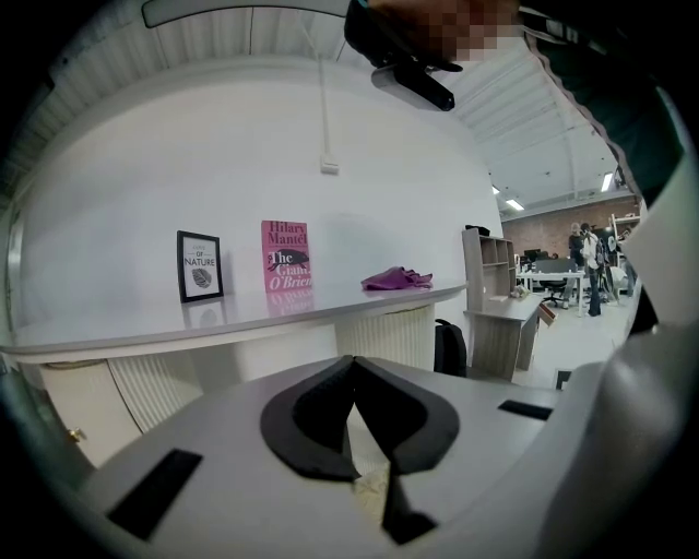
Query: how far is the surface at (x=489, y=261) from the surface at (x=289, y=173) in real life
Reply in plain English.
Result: Best guess: 1.507 m.
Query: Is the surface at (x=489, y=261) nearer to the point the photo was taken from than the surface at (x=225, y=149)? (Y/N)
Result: N.
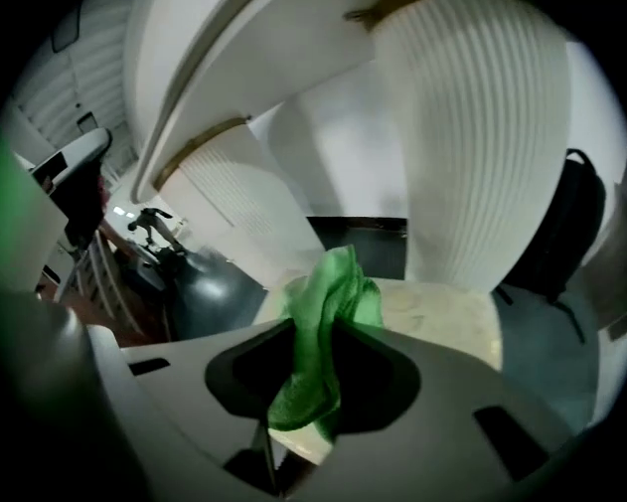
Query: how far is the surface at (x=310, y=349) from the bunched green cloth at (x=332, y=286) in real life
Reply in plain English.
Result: Best guess: 0.045 m.
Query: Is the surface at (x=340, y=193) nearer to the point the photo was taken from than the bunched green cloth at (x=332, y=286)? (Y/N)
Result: N.
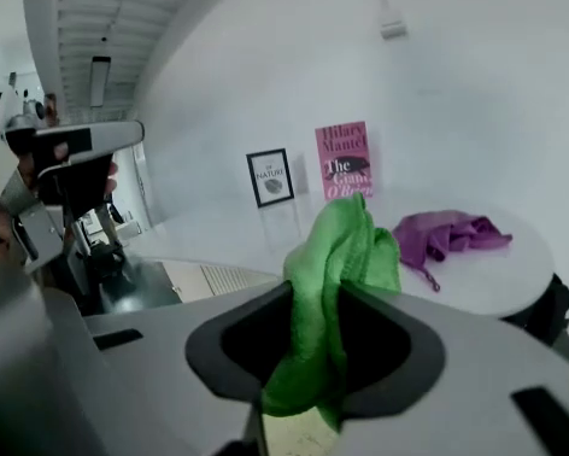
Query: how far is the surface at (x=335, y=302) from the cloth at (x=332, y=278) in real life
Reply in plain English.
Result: Best guess: 0.014 m.
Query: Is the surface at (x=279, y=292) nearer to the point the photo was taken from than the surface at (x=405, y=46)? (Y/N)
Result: Y.
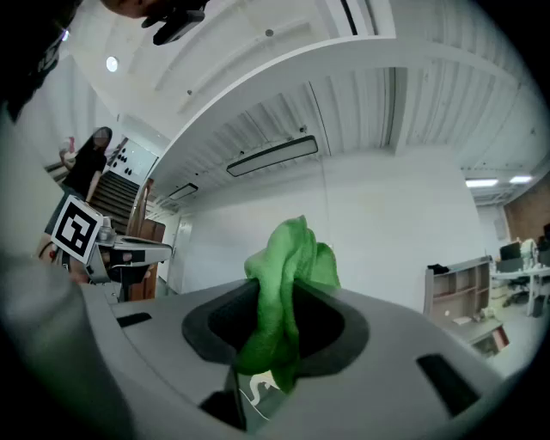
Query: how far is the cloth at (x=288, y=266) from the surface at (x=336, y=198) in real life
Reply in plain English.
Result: Best guess: 1.456 m.
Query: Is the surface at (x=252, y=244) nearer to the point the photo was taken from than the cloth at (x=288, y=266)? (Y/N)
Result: N.
